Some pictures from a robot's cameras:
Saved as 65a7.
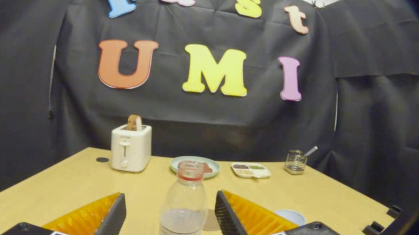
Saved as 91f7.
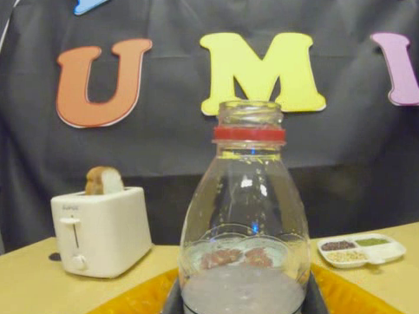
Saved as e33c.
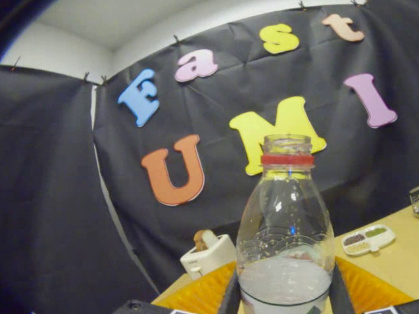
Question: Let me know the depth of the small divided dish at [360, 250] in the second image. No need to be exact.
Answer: 419mm

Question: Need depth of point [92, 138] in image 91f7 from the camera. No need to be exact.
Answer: 743mm

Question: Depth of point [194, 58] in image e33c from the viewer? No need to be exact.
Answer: 1085mm

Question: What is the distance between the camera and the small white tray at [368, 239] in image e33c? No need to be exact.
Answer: 413mm

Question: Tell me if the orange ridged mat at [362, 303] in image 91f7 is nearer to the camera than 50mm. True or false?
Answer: false

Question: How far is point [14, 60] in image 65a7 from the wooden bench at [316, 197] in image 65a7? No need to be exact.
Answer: 1353mm

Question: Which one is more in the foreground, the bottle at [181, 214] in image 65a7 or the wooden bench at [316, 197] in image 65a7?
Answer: the bottle

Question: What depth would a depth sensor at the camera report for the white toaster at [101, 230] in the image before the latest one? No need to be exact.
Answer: 417mm

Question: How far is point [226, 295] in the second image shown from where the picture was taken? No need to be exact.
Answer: 96mm

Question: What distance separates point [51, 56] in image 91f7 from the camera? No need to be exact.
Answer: 792mm

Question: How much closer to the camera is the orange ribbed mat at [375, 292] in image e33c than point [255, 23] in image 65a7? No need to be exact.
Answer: 980mm

